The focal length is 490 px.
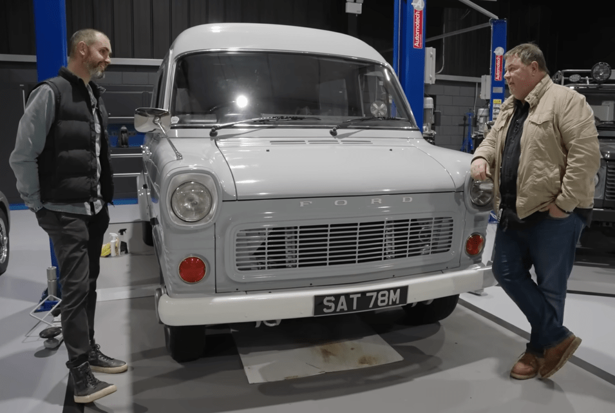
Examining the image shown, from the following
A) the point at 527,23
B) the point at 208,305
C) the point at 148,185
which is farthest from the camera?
the point at 527,23

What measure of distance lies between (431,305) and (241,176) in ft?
6.14

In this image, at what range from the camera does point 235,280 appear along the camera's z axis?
250 cm

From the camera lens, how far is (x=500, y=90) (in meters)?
8.39

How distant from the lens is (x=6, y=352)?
321 centimetres

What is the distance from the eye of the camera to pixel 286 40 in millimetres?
3639

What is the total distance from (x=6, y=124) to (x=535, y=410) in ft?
33.7

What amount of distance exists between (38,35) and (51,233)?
2002 millimetres

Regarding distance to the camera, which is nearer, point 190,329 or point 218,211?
point 218,211

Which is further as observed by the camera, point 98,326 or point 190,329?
point 98,326

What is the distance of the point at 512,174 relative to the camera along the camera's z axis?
9.07 ft

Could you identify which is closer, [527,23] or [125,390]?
[125,390]

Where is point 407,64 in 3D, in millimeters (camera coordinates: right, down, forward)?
(1184, -1677, 5719)

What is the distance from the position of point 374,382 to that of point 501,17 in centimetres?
1557

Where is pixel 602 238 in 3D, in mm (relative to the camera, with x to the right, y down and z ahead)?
(3953, 423, 6504)

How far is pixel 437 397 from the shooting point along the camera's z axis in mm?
2686

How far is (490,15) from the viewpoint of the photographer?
761 centimetres

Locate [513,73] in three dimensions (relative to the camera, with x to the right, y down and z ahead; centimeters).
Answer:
(115, -75, 271)

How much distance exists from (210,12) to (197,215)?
31.3 feet

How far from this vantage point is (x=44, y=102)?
2418 mm

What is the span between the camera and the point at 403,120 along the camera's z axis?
3635mm

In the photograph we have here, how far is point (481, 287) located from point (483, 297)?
4.57 ft

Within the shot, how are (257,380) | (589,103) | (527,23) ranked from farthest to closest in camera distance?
(527,23), (589,103), (257,380)
